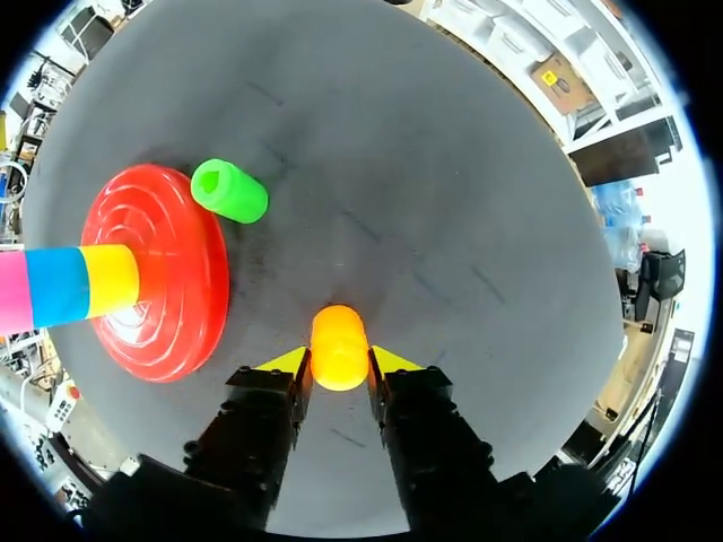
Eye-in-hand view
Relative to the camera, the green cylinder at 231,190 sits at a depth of 9.6 centimeters.
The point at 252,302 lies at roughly 14.5 centimeters from the camera.
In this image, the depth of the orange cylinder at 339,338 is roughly 10.3 centimeters.
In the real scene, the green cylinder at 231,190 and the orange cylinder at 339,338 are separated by 8.3 centimeters, point to point.
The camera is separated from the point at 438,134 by 14.3 centimeters.
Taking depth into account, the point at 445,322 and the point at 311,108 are 17.4 centimeters apart.
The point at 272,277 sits 14.4 centimeters from the camera.
